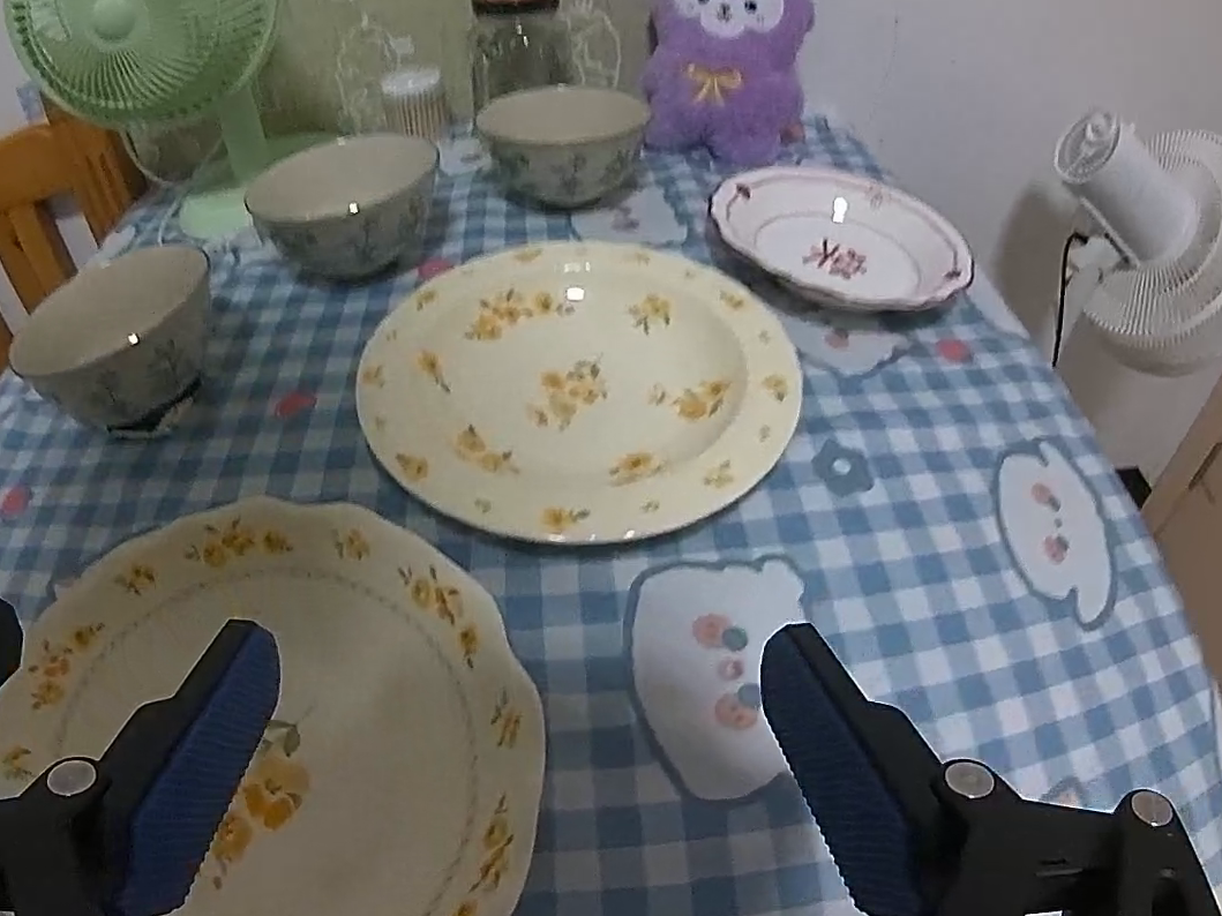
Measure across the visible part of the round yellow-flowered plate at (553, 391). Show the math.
True span ≈ 20.0 cm
Edges: (357, 393), (799, 393)
Apparent span = 799 − 357 = 442 px
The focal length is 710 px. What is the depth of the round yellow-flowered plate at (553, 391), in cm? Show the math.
Depth = focal length × true span / apparent span = 710 × 20.0 / 442 = 32.1 cm
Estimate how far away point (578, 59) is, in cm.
59.4
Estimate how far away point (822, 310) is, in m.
0.392
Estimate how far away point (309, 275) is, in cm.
46.4
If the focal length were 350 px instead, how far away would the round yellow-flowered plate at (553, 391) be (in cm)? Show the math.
Depth = focal length × true span / apparent span = 350 × 20.0 / 442 = 15.8 cm
